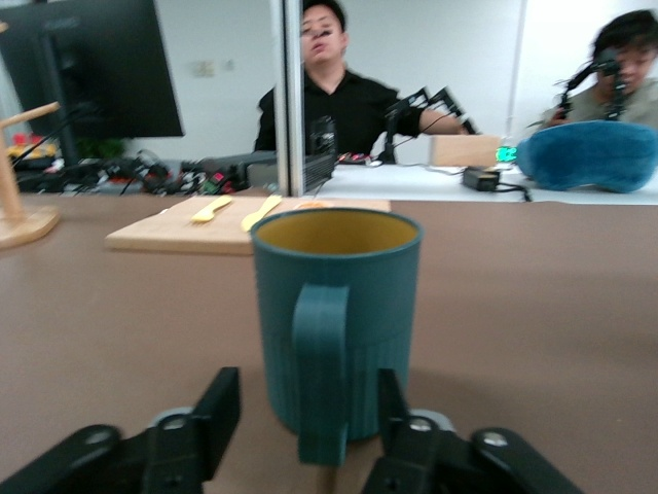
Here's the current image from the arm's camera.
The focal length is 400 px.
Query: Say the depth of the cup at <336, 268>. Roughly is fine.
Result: Approx. 16 cm
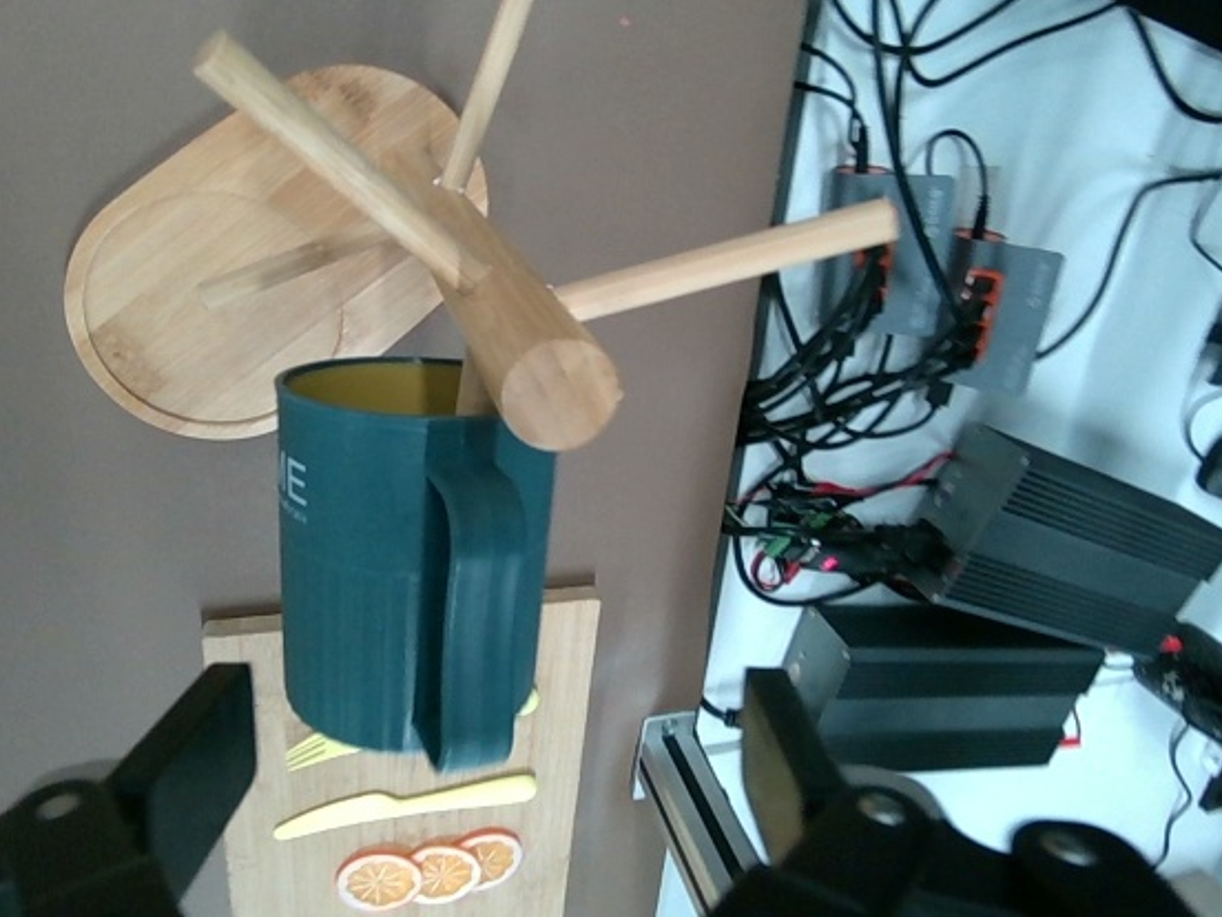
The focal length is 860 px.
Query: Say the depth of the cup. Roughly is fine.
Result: Approx. 20 cm
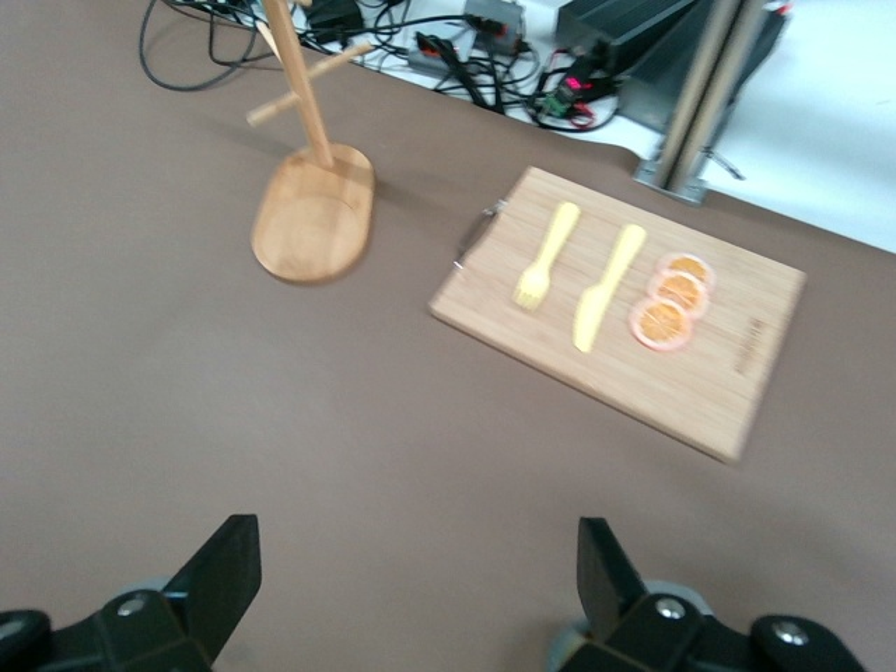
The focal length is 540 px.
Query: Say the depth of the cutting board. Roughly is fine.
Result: Approx. 52 cm
